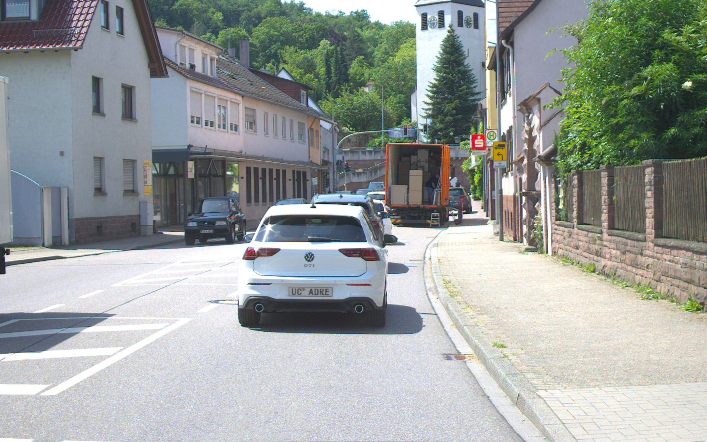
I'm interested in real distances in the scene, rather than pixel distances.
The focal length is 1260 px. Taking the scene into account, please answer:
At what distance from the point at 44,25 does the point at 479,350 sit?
34.3 m

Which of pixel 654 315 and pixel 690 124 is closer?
pixel 654 315

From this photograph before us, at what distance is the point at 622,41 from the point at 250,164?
154 ft

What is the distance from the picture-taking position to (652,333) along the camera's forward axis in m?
13.1

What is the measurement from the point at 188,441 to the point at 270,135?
64545 mm

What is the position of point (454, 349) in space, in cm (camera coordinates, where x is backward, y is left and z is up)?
(-1295, -106, -136)

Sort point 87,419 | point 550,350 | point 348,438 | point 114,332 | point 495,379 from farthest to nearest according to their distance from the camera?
point 114,332 → point 550,350 → point 495,379 → point 87,419 → point 348,438

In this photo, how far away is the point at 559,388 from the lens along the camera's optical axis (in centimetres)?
958

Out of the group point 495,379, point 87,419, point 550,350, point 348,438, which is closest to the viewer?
point 348,438

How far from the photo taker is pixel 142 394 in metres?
9.79

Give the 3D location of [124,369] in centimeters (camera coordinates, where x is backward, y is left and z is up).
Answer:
(-1109, 199, -133)

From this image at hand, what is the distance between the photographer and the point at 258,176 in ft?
229

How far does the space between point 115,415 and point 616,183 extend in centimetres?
1377

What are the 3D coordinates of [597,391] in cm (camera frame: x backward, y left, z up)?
(-945, -185, -130)

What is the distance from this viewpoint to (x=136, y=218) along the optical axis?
161ft

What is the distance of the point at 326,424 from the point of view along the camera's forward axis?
28.2 feet

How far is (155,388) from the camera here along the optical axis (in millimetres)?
10048

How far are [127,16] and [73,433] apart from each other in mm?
41684

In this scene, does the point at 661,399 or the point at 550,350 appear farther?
the point at 550,350

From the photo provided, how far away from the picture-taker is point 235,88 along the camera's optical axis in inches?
2493

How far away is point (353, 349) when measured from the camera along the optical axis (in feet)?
42.0

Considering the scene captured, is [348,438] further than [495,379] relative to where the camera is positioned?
No

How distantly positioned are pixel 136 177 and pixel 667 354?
130 ft
